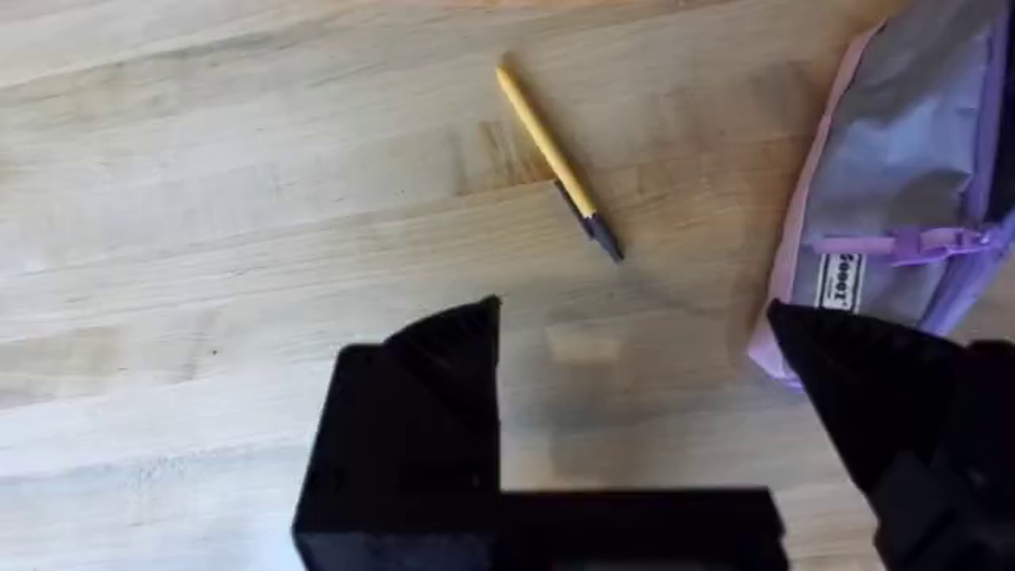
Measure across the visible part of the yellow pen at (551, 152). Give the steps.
Actual span ≈ 14.6 cm
Edges: (498, 66), (617, 261)
Span in pixels = √((617 - 498)² + (261 - 66)²) = 228 px
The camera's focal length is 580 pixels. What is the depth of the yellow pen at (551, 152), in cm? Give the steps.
Distance = focal length · actual span / span in pixels = 580 · 14.6 / 228 = 37.1 cm
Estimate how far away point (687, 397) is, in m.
0.35
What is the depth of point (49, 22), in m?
0.42
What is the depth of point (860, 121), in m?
0.31
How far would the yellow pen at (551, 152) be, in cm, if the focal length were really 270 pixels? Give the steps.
Distance = focal length · actual span / span in pixels = 270 · 14.6 / 228 = 17.3 cm
